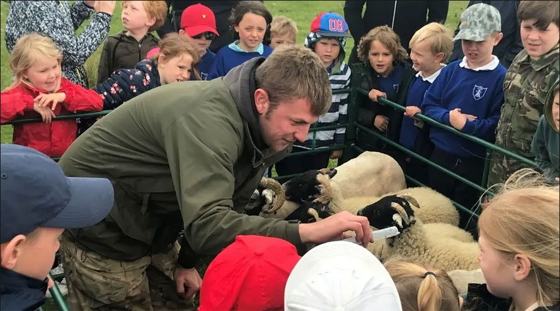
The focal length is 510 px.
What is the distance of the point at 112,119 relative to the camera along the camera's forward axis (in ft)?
7.76

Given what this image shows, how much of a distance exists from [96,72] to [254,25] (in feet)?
5.48

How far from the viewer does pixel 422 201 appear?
3.69 metres

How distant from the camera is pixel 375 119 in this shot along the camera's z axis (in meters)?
4.43

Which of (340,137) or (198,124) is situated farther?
(340,137)

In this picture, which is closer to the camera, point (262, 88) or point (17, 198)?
point (17, 198)

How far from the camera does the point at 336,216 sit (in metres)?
2.06

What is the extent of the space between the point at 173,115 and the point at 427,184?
269cm

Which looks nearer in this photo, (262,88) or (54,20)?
(262,88)

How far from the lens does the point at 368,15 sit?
5773 millimetres

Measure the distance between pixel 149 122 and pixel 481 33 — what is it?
2638 mm

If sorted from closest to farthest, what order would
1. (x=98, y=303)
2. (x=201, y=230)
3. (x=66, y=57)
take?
(x=201, y=230)
(x=98, y=303)
(x=66, y=57)

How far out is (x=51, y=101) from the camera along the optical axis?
3.26 meters

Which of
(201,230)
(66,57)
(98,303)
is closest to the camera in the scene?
(201,230)

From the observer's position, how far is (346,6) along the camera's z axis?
574 centimetres

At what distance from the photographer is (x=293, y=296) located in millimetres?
1591

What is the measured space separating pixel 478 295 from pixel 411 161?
2253 mm

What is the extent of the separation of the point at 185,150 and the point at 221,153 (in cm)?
14

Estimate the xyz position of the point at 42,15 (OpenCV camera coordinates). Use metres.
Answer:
(-1.41, -0.82, 3.03)

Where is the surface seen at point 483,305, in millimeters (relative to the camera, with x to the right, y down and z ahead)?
(861, 634, 2176)

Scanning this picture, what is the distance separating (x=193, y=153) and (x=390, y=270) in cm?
97

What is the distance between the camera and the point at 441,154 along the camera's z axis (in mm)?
3906

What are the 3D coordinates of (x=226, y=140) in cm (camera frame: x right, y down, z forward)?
(-22, -6, 210)
